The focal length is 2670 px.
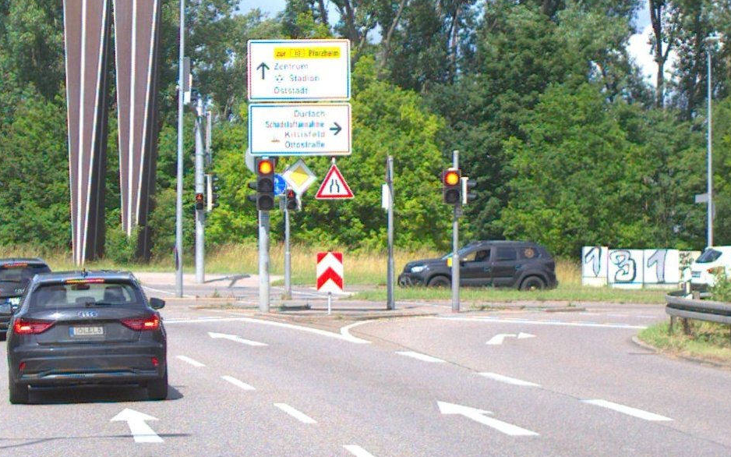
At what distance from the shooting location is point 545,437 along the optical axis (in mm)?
22358

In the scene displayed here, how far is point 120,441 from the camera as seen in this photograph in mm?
22344

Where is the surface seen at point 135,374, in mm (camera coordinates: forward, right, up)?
(27932, -2418, -1521)

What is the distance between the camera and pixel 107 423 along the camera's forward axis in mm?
24540

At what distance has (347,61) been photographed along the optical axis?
190 ft

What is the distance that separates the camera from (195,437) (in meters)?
22.6

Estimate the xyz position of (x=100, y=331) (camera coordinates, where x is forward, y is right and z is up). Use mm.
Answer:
(28094, -2800, -1072)

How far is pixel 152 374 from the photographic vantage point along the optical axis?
28.0 meters

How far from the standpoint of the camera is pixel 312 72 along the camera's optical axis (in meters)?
57.9

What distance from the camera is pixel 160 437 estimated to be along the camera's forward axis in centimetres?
2261

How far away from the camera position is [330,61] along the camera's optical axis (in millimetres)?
57934
